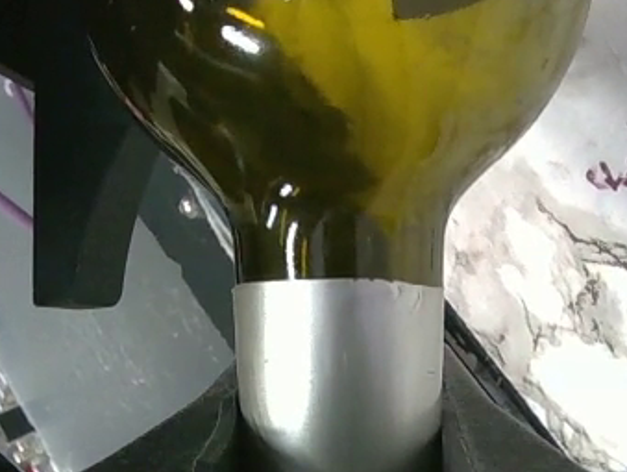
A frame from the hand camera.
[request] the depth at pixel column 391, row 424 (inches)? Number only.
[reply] 4.0
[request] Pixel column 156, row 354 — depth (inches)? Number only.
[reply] 18.9
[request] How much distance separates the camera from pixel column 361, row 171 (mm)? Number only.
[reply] 101
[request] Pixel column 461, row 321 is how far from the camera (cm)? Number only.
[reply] 27.6
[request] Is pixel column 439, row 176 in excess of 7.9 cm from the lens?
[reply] Yep.
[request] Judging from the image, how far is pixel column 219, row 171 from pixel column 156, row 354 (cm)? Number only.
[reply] 39.0
